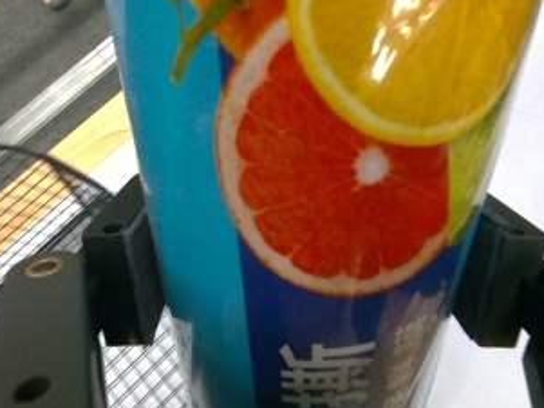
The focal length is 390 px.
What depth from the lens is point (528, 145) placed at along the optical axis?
33.5 centimetres

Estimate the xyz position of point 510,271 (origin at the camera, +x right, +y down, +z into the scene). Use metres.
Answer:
(0.047, 0.013, 0.077)

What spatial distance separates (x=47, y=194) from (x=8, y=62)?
0.984 metres

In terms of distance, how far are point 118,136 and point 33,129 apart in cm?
81.3

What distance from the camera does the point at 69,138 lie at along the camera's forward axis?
37.9 cm

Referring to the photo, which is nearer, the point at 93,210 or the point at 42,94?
the point at 93,210

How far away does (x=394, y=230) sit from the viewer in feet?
0.196

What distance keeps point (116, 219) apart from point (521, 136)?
361mm

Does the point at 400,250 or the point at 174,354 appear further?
the point at 174,354

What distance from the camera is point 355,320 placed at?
0.065 m

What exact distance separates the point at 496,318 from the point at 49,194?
0.360m

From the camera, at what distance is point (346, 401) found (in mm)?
74

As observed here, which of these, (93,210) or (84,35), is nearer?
(93,210)

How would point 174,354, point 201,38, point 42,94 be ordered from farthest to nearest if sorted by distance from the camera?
point 42,94, point 174,354, point 201,38

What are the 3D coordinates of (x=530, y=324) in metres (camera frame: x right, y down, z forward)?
(0.050, 0.023, 0.076)

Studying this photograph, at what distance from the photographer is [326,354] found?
0.068 meters

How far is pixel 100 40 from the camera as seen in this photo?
3.533 feet

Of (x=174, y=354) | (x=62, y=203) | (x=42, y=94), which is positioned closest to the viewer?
(x=174, y=354)

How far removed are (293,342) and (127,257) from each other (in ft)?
0.117

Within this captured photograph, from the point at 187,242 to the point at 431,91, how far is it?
1.71 inches

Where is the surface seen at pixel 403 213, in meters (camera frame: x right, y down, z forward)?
(0.020, 0.001, 0.059)

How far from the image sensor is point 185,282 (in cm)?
7.0

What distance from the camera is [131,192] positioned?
0.092 meters
